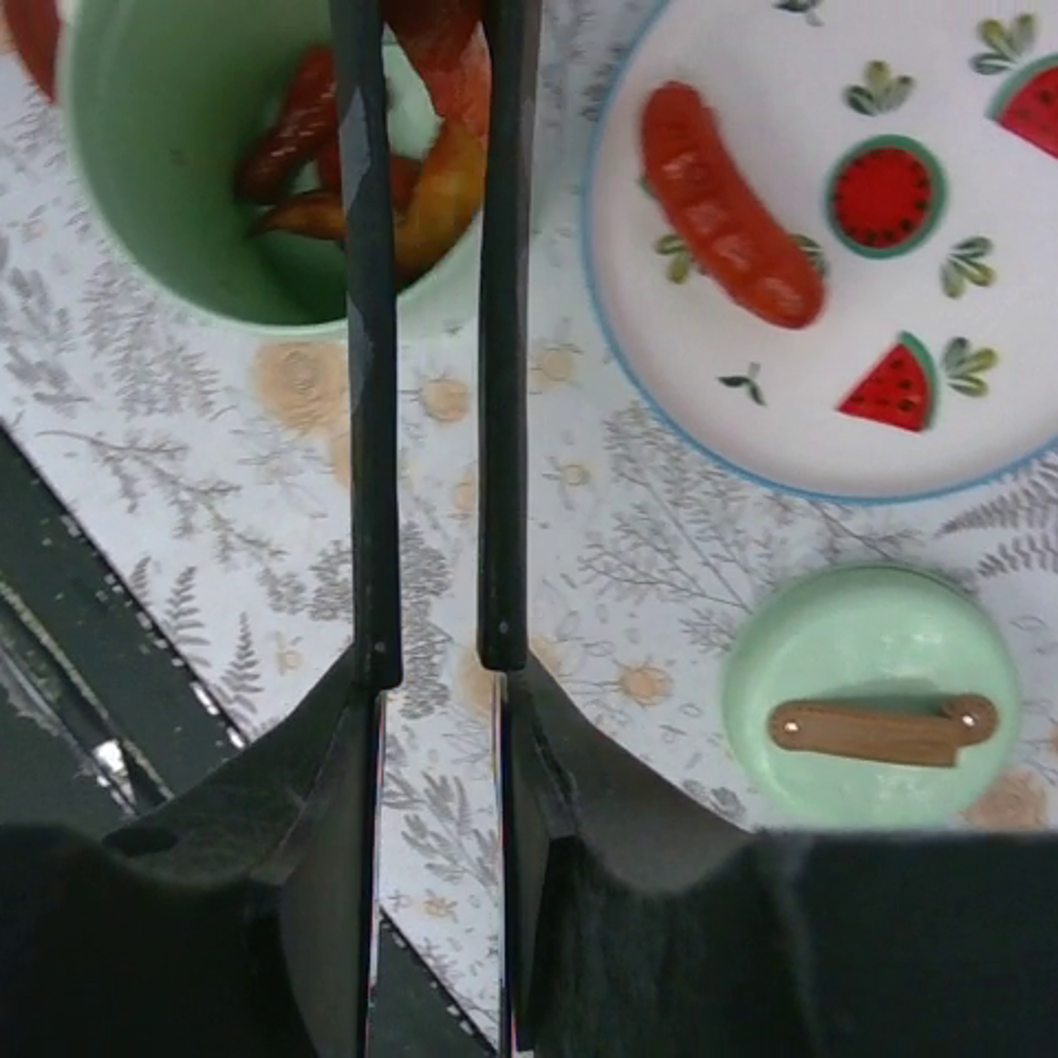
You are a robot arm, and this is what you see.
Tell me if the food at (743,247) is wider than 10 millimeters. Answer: Yes.
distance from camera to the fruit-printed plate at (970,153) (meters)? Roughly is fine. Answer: Maybe 0.33 meters.
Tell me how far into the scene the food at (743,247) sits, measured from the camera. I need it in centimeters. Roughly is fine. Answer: Estimated at 32 centimeters.
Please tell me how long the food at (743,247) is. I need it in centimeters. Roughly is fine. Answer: 9 centimeters or so.
